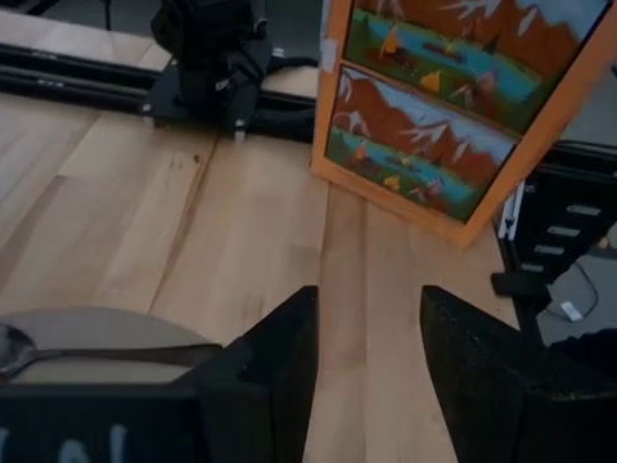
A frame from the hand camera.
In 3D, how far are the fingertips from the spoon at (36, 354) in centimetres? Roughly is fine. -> Around 31 cm, I'd say.
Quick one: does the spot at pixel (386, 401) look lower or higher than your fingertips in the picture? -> The spot at pixel (386, 401) is lower in the picture.
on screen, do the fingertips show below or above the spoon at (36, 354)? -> In the photo, the fingertips are above the spoon at (36, 354).
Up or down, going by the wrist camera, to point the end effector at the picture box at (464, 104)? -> Move the hand up.
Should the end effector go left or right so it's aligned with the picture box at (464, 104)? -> Right, that's it.
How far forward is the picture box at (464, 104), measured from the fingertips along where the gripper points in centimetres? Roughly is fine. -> 25 cm or so.
